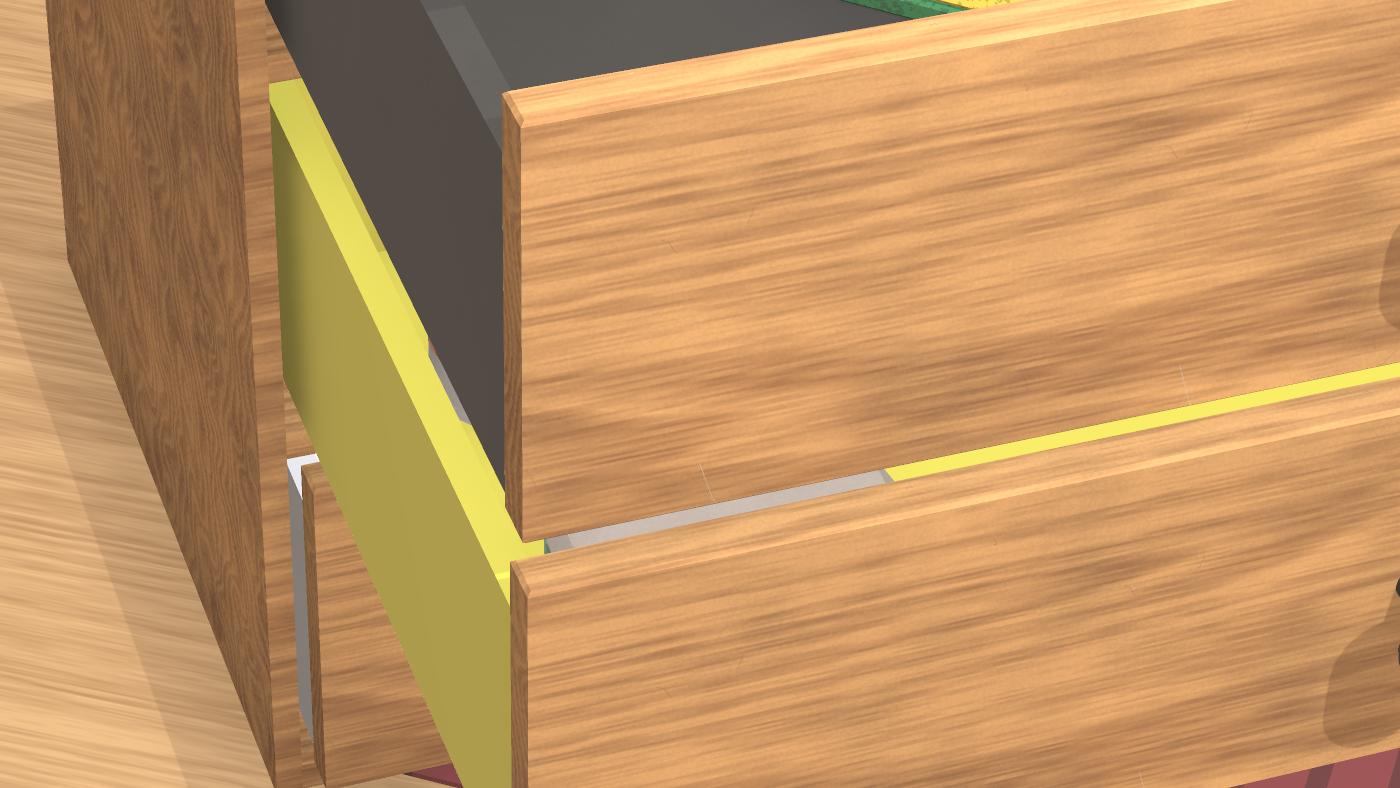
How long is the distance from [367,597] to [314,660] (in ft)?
0.09

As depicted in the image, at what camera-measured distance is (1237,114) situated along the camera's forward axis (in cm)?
85.8

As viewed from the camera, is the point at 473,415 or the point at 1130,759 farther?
the point at 1130,759

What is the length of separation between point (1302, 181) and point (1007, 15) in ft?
0.27

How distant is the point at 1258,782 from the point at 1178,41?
14.25 inches

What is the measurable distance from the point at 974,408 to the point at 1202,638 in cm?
9.6

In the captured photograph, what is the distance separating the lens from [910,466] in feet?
3.49

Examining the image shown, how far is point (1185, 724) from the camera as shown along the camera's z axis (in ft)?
3.14

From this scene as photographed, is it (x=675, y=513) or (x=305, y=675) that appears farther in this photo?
(x=305, y=675)

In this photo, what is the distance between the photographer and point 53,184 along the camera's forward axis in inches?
53.60

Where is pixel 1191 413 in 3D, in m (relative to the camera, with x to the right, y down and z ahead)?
(0.124, 0.005, 1.082)

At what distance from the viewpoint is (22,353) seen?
1292 millimetres

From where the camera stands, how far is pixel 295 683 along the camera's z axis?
1122 mm

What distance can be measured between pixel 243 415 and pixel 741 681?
0.737ft

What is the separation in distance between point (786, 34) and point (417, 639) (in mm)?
166

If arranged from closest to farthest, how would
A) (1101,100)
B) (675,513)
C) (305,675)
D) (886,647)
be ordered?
1. (1101,100)
2. (886,647)
3. (675,513)
4. (305,675)

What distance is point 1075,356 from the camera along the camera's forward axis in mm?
883

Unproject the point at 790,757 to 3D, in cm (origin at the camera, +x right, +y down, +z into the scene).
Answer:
(1.9, 7.8, 92.1)

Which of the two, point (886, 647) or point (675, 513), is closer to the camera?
point (886, 647)

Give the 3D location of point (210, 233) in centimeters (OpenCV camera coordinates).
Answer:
(-12.3, -4.0, 107.7)

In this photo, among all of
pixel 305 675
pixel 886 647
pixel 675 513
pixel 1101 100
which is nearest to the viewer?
pixel 1101 100

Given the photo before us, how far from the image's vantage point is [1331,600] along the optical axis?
0.95 meters

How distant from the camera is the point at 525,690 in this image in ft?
2.90
